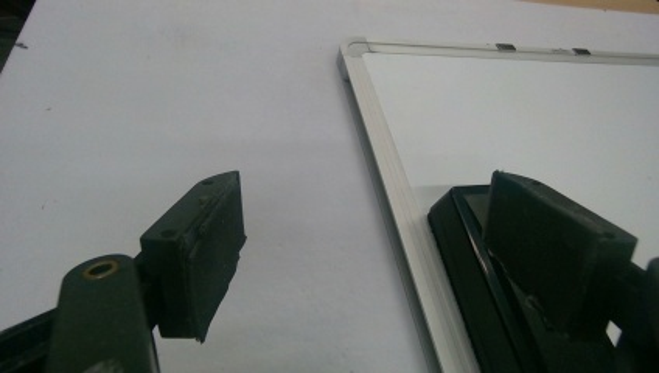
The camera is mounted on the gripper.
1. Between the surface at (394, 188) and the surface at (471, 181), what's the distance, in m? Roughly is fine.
0.06 m
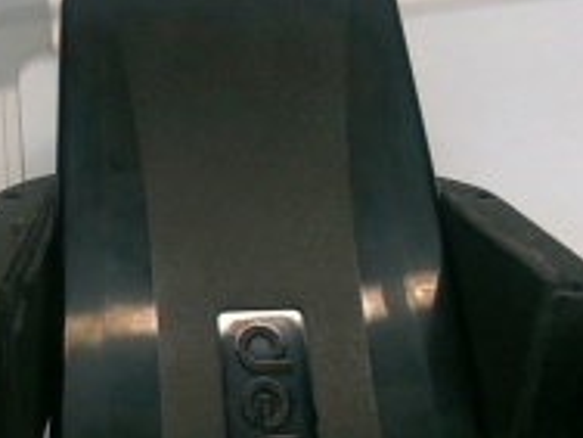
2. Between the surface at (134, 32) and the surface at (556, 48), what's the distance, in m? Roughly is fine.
0.10 m
